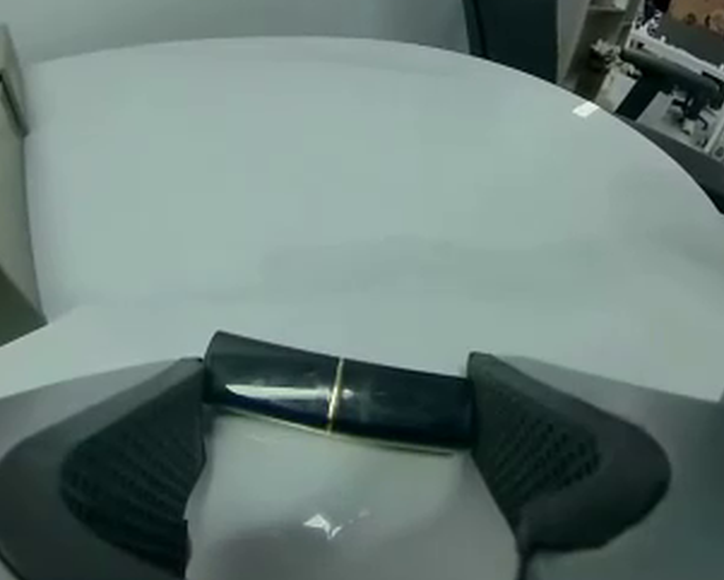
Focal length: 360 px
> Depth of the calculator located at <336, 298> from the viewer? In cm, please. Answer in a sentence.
I can't spot any calculator.
